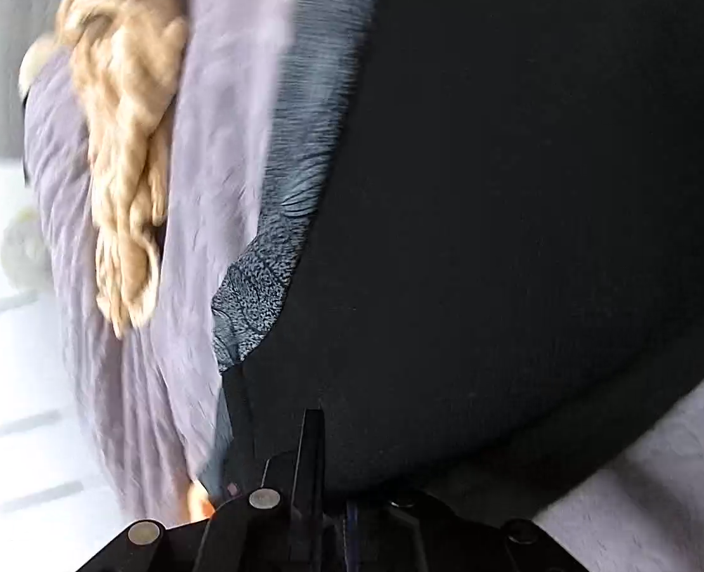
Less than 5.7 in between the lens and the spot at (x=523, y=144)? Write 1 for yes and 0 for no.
1

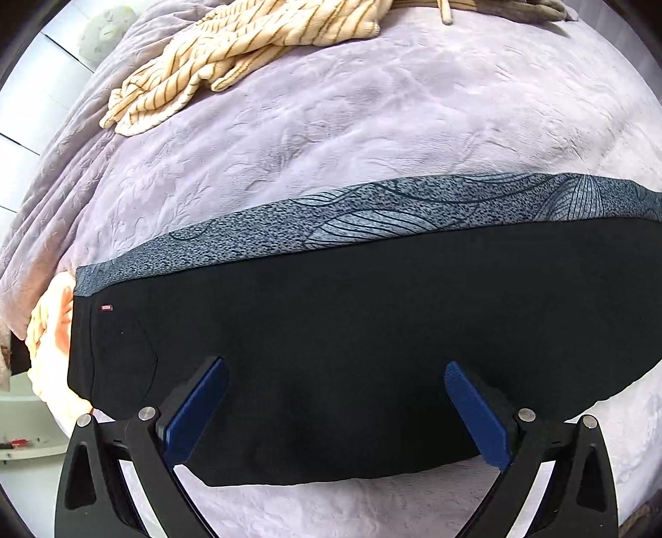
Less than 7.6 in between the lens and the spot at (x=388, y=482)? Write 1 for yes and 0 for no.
1

